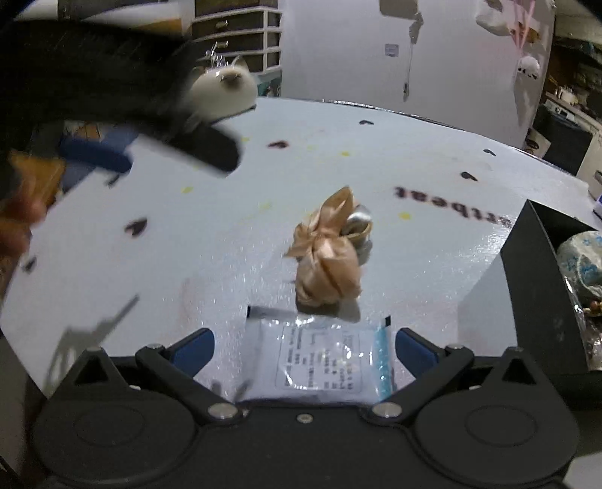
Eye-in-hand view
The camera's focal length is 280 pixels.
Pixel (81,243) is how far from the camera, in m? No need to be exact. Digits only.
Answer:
0.25
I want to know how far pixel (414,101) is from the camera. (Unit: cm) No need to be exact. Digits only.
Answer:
99
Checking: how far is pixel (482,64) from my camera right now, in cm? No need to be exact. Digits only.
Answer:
75
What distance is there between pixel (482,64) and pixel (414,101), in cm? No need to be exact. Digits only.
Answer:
36
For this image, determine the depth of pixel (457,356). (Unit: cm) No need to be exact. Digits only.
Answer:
8
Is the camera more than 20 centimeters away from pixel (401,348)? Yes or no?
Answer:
No
